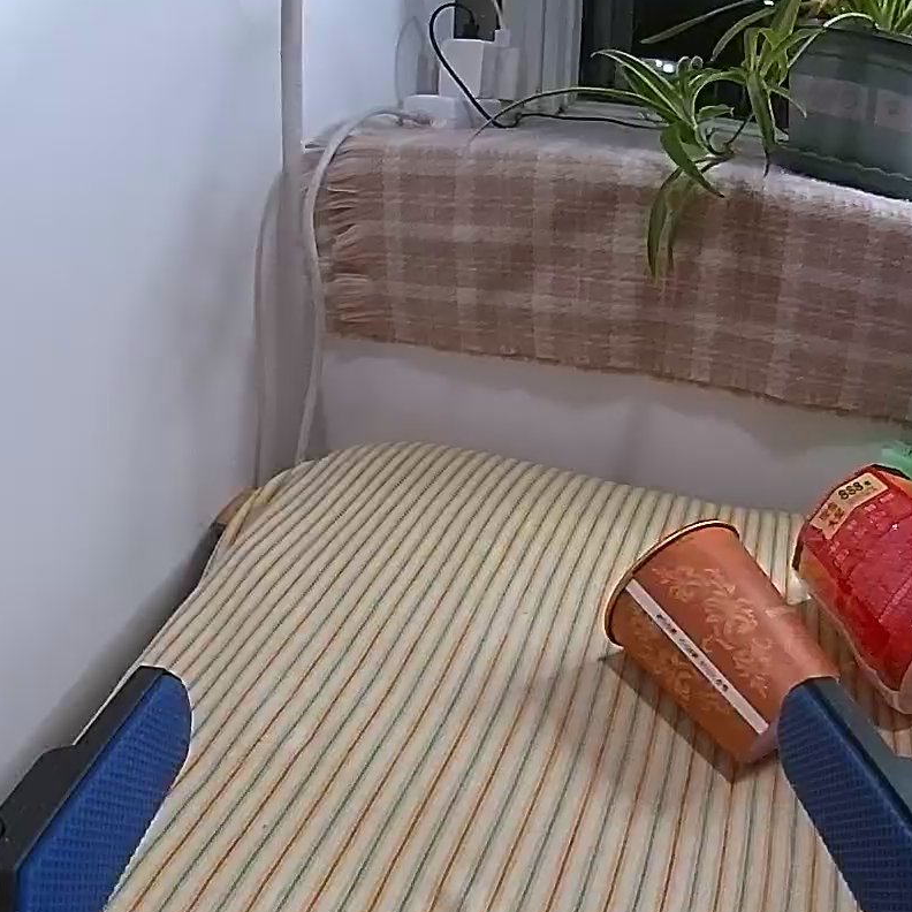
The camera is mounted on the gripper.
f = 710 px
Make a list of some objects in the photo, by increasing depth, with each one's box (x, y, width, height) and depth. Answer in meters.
- orange paper cup: [605, 520, 230, 243], 0.260 m
- white power adapter: [438, 29, 84, 85], 0.552 m

